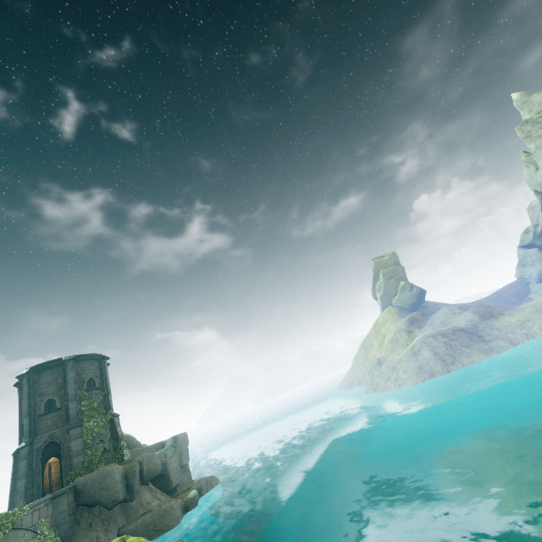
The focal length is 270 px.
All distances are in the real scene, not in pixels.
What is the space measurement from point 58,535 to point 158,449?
12176 mm

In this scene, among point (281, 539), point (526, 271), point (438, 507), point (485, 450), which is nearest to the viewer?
point (438, 507)

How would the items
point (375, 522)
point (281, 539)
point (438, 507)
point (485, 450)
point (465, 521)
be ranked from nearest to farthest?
point (465, 521)
point (438, 507)
point (485, 450)
point (375, 522)
point (281, 539)

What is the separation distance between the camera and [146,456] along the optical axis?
928 inches

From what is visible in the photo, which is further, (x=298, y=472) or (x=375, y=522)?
(x=298, y=472)

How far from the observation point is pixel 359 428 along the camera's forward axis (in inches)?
1473

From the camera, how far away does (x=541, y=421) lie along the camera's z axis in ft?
69.1

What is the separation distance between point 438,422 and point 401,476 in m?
6.51

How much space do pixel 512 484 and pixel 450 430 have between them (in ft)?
21.3

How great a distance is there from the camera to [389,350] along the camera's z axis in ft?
141

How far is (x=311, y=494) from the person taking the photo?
32.8m

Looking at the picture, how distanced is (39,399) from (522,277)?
74.4 m

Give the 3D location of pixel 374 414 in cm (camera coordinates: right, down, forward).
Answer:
(1388, 1920, 3625)

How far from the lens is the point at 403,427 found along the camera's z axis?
92.8 feet

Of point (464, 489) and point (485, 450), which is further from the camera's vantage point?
point (485, 450)

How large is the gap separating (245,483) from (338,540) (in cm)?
3130

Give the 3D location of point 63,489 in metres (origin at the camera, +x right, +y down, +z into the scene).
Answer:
(-13.37, 14.08, 17.50)

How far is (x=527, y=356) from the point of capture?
2800 cm

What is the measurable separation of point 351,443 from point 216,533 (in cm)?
2048

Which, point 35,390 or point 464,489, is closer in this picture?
point 464,489

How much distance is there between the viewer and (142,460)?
75.3 ft

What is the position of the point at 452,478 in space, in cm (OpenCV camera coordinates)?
(1432, 1639, 2136)

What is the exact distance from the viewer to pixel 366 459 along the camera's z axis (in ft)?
91.6
